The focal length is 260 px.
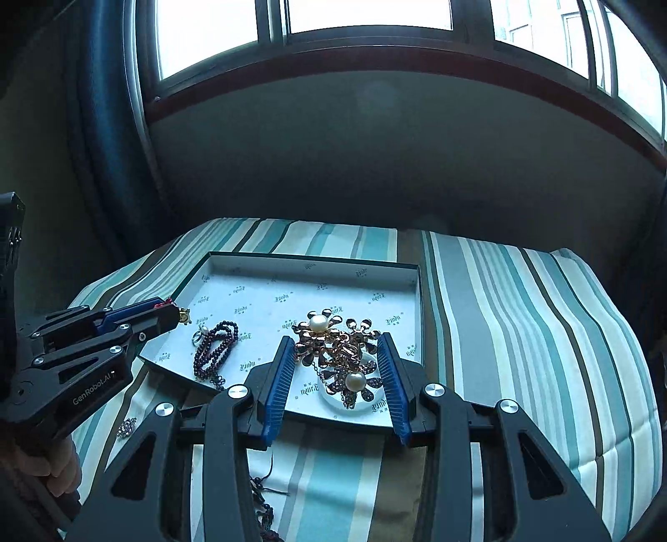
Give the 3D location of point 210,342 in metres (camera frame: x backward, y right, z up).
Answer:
(-0.281, -0.154, -0.078)

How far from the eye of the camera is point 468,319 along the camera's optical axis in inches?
11.79

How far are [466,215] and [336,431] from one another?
66.5 cm

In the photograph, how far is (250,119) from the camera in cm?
58.8

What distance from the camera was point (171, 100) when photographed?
21.65 inches

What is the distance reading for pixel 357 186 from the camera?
67.5 cm

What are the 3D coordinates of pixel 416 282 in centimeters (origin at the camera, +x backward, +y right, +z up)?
(-32.3, 10.6, -0.4)

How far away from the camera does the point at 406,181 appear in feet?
2.07

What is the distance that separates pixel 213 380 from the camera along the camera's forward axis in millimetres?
247

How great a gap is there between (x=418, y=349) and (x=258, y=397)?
0.700 ft

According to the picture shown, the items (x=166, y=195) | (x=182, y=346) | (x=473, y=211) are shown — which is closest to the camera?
(x=182, y=346)

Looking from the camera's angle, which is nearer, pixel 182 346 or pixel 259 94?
pixel 182 346

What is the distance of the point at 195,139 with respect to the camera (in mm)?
646

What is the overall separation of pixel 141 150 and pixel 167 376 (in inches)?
31.61

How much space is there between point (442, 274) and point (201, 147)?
30.96 inches

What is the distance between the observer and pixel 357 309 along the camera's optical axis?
1.045 feet

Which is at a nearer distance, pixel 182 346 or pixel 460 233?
pixel 182 346
